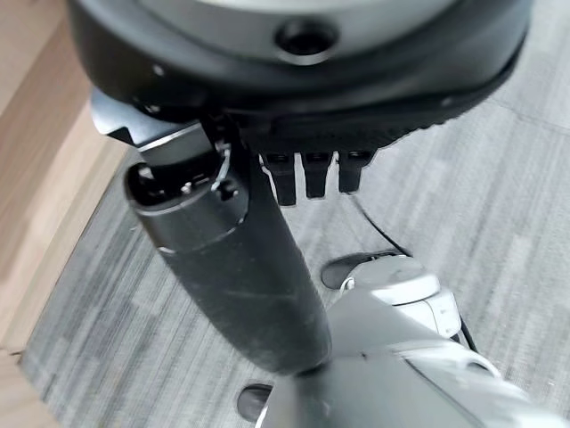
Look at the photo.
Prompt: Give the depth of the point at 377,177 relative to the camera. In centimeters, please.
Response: It's 58.1 centimeters away.

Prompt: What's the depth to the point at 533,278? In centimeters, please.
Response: Maybe 53.1 centimeters.

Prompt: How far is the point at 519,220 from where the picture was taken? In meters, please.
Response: Approximately 0.549 meters.

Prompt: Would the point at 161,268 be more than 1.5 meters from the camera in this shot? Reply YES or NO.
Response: NO

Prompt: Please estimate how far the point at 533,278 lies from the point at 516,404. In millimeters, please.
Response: roughly 568 millimeters

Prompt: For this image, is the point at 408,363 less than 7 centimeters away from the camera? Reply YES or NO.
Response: NO

